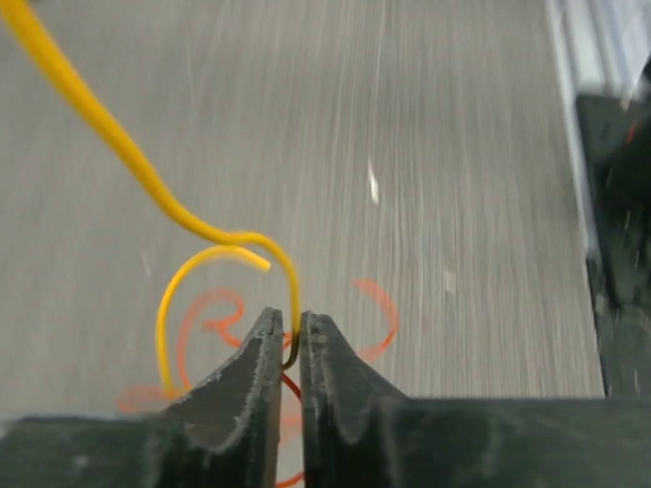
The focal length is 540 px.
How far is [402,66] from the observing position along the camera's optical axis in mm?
449

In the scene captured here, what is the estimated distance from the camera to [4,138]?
0.366m

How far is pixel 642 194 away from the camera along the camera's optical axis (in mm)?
375

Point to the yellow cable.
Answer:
(98, 124)

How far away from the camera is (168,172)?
1.211 feet

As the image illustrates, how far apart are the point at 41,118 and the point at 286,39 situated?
0.652ft

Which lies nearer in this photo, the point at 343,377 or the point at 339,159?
the point at 343,377

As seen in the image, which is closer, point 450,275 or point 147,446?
point 147,446

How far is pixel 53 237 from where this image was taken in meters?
0.334

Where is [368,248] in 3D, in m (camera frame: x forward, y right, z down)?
(0.360, 0.028, 0.003)

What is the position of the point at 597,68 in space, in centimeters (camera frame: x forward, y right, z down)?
(47.7, 23.6, -15.2)

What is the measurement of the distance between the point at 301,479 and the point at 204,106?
10.53 inches

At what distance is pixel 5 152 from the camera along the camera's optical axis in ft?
1.183

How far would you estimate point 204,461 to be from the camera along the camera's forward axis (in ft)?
0.138

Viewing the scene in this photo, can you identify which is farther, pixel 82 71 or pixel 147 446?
pixel 82 71

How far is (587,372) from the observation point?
0.336m

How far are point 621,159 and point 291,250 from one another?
0.786 feet

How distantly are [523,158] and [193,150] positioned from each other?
0.246 metres
